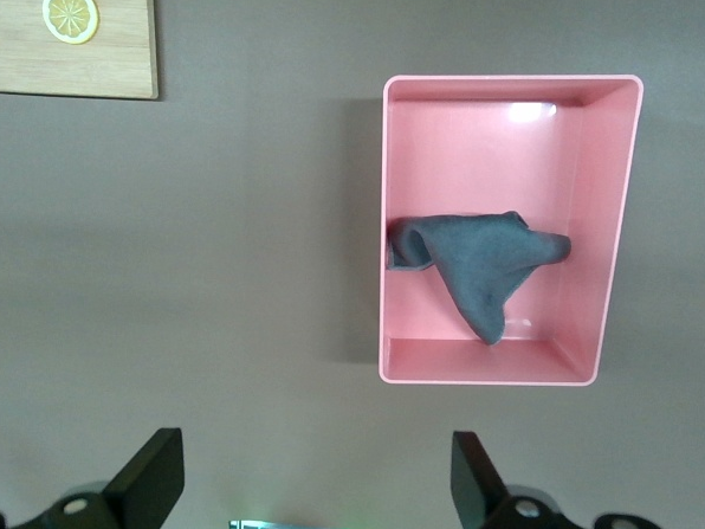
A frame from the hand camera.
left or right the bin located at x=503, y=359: Right.
